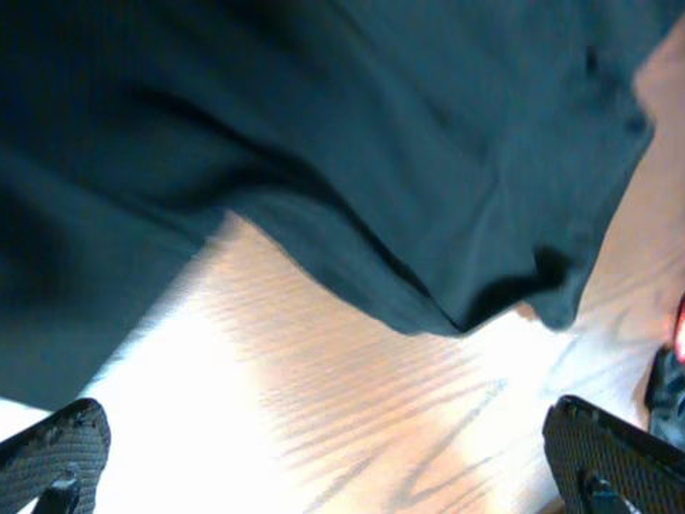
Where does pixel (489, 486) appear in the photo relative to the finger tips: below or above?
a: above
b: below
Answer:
b
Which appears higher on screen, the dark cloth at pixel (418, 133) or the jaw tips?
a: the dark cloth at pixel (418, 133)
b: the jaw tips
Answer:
a
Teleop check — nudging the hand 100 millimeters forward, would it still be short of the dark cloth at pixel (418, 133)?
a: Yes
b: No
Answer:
a
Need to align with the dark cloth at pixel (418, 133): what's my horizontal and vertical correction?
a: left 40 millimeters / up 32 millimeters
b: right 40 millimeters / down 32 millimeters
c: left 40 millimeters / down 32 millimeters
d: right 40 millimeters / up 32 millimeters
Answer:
d
